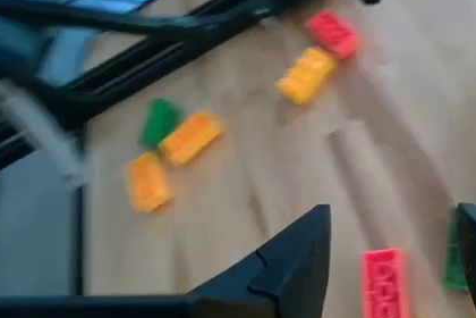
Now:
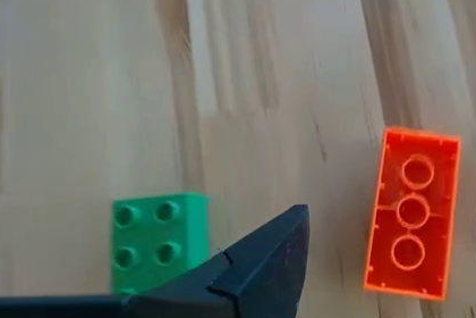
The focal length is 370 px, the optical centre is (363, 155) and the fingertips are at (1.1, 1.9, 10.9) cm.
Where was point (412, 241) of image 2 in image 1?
[386, 306]
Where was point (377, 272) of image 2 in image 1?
out of view
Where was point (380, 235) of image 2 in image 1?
[370, 306]
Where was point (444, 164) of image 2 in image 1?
[395, 263]
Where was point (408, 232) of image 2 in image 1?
[384, 301]
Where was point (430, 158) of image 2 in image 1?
[388, 262]
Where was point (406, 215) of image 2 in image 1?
[381, 293]
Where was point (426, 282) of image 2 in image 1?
out of view
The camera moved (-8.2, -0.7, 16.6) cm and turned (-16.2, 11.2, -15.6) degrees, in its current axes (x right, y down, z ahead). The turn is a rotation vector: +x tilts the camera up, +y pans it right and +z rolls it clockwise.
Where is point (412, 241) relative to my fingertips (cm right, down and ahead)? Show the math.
Match in image 1: (386, 306)
Lens distortion: small
Without the rotation = (386, 306) rotated by (16.2, -11.2, 15.6) degrees = (289, 187)
Disparity in x = 289 - 412 = -123 px
Pixels from centre = 289 - 363 = -74 px
Depth = (focal length × move right - pixels from centre × move ahead) / disparity = (370 × (-8.2) - (-74) × 16.6) / (-123) = (-3034 - (-1228.4)) / (-123) = -1805.6 / (-123) = 14.7 cm
Right of the camera = (x - centre x) × depth / focal length = (412 - 363) × 14.7 / 370 = 1.9 cm
Down from the camera = (y - centre y) × depth / focal length = (241 - 155) × 14.7 / 370 = 3.4 cm
Offset = (right, down, depth) - fingertips = (1.9, 3.4, 14.7) - (1.1, 1.9, 10.9) = (0.8, 1.5, 3.8) cm
Is that point where the fingertips would close? no
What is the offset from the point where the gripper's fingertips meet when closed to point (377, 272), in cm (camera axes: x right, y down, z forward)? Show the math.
Match in image 1: out of view, so can't triangulate
Estimated depth ≈ 14.5 cm
Right of the camera = (x - centre x) × depth / focal length = (377 - 363) × 14.5 / 370 = 0.5 cm
Down from the camera = (y - centre y) × depth / focal length = (272 - 155) × 14.5 / 370 = 4.6 cm
Offset = (right, down, depth) - fingertips = (0.5, 4.6, 14.5) - (1.1, 1.9, 10.9) = (-0.6, 2.7, 3.6) cm
Is that point where the fingertips would close? no
